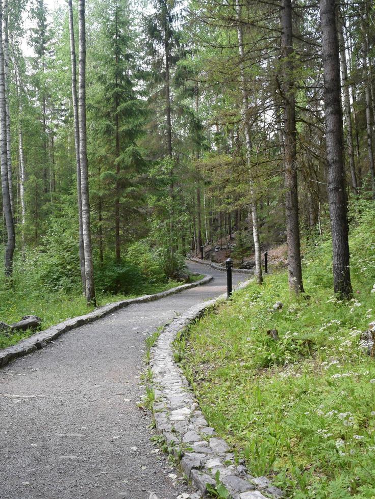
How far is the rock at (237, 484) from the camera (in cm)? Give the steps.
Opposite edges: (220, 478), (254, 489)
True span ≈ 27.7 cm
Span in pixels = √((254 − 220)² + (489 − 478)²) = 36 px
Focal length ≈ 410 px
Distance = focal length × true span / span in pixels = 410 × 27.7 / 36 = 315.5 cm
